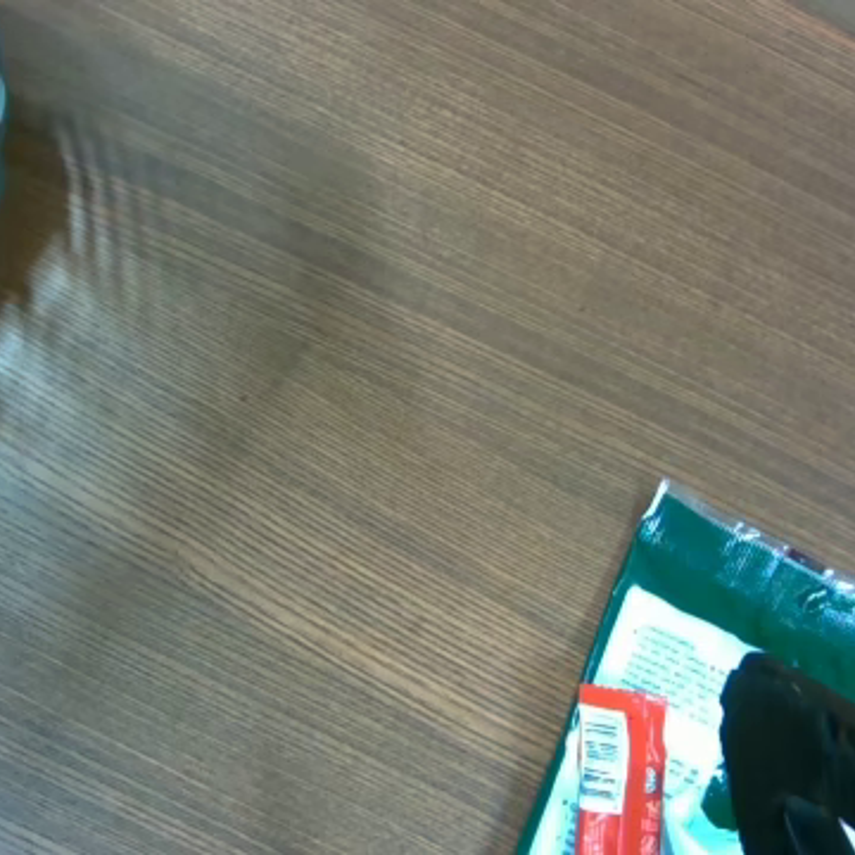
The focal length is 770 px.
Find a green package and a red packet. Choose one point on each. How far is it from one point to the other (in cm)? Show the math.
Green package: at (725, 594), depth: about 29.4 cm
Red packet: at (621, 744), depth: about 27.4 cm
Offset in the image plane: about 6.8 cm
Depth offset = 29.4 - 27.4 = 2.0 cm
Straight-line distance = sqrt(offset in the image plane^2 + depth offset^2) = sqrt(6.8^2 + 2.0^2) = 7.1 cm
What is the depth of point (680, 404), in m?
0.317
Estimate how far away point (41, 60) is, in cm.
32.9
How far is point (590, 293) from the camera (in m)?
0.327
